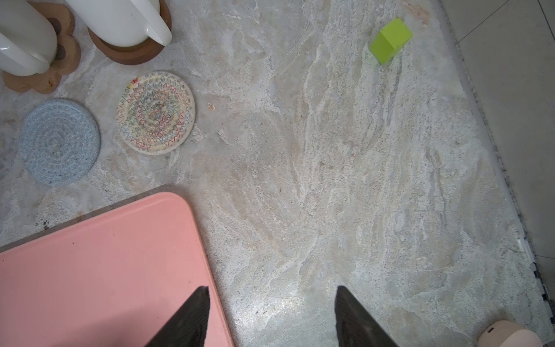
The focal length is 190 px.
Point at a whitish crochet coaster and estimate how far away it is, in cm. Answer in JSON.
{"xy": [157, 103], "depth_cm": 26.1}
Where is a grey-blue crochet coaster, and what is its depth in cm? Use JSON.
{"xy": [60, 136], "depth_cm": 25.8}
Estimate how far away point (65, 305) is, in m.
0.25
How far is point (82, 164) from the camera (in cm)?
25.5
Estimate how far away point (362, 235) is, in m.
0.25
